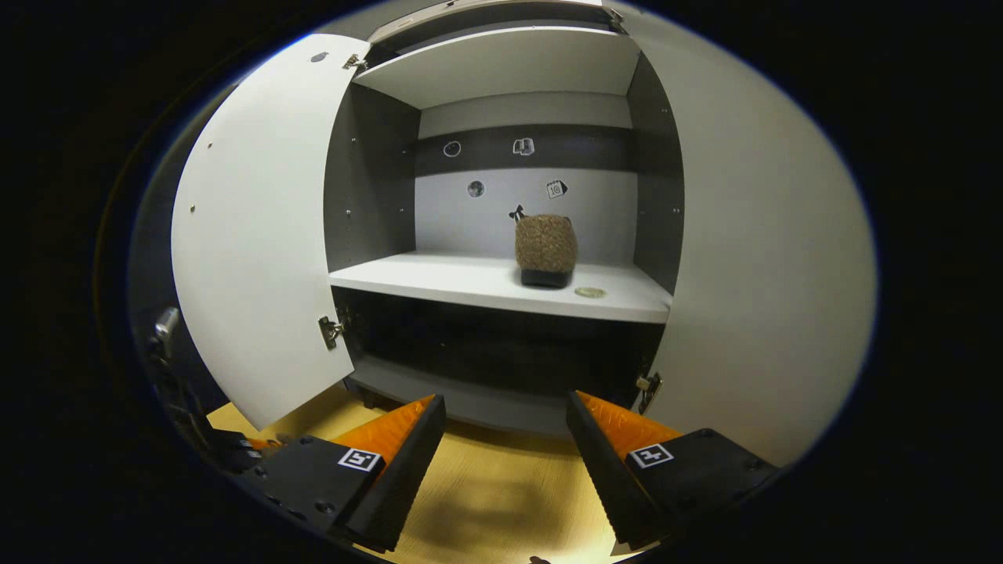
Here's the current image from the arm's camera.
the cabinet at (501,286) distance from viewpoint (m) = 0.283
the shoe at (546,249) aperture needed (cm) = 6.6
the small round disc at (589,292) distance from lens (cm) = 26.0
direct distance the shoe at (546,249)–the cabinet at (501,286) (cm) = 7.1
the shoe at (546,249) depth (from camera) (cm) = 24.8
